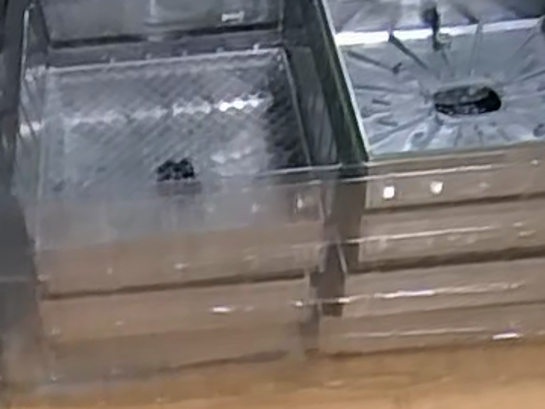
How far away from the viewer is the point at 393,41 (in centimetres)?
52.3

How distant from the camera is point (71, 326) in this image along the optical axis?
0.454 meters

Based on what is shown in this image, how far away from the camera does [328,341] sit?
0.481m

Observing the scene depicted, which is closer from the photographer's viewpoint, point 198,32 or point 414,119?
point 414,119

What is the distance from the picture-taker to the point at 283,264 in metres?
0.439

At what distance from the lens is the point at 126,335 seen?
46.3 centimetres

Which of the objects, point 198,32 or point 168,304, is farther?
point 198,32

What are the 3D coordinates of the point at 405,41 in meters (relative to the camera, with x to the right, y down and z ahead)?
(0.074, -0.092, 0.525)

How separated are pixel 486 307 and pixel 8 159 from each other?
0.270 m

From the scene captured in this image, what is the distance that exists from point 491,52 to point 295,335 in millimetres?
190

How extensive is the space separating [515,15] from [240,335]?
24.0cm

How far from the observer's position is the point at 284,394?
49.1 centimetres

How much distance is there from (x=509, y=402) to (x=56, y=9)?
0.319m

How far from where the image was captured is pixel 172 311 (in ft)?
1.502

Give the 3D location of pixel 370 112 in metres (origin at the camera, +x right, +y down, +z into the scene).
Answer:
(0.050, -0.047, 0.474)

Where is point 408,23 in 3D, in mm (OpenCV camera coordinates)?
(76, -102, 528)

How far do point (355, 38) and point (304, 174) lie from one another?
0.153 meters

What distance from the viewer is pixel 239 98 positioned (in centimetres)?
52.0

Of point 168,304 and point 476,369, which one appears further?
point 476,369

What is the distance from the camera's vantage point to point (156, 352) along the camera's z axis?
0.471m

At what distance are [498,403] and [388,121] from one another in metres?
0.158
